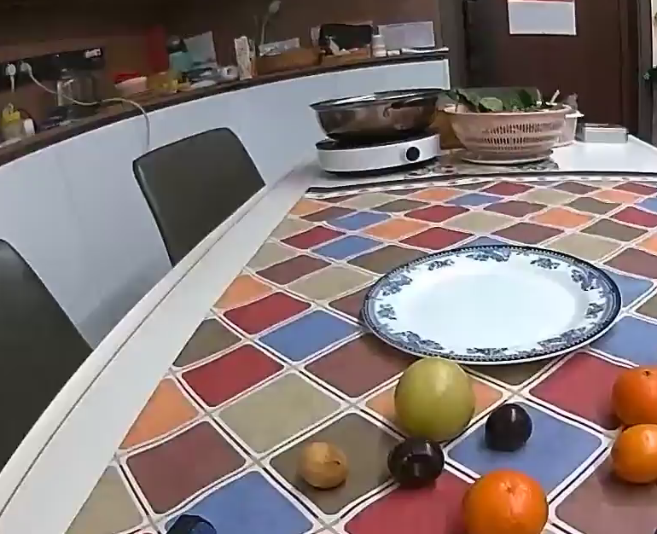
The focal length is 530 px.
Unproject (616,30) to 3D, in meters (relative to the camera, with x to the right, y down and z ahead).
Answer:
(1.319, -1.255, 2.141)

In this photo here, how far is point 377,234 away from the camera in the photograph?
0.67 m

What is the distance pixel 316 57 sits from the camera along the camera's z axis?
7.256ft

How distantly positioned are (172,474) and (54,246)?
957 millimetres

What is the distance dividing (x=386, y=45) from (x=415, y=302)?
2.05 metres

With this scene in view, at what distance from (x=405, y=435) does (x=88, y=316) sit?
3.550 ft

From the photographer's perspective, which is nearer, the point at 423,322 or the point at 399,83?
the point at 423,322

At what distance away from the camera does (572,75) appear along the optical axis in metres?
2.28

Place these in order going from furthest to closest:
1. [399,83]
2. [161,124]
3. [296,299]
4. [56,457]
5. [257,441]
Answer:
[399,83] → [161,124] → [296,299] → [56,457] → [257,441]

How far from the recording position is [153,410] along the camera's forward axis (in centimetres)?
38.3

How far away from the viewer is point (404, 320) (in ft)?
1.39

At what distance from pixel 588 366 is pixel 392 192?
572 millimetres

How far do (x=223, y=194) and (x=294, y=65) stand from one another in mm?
1311

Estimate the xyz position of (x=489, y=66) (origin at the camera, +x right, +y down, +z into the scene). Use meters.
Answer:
(0.724, -1.007, 2.353)

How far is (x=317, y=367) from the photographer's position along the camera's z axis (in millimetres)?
397

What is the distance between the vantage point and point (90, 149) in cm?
123.4

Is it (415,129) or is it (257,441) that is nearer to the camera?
(257,441)

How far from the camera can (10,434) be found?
69.2 centimetres

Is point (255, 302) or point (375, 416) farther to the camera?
point (255, 302)

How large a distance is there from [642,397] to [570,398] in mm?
57

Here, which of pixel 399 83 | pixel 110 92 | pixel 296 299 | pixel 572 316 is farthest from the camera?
pixel 399 83

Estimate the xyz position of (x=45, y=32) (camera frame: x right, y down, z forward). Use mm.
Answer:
(-1019, -857, 1526)

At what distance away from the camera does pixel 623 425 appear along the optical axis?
0.27 metres
